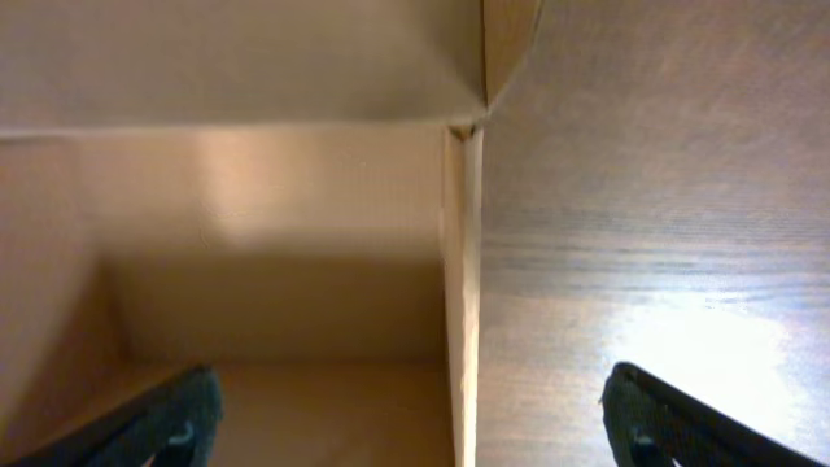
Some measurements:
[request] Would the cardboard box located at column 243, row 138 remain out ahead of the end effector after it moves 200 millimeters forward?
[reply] no
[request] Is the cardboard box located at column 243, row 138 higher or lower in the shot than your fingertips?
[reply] higher
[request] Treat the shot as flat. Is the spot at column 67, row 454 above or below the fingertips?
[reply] below
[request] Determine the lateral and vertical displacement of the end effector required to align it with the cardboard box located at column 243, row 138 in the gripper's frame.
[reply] 82 millimeters left; 25 millimeters up
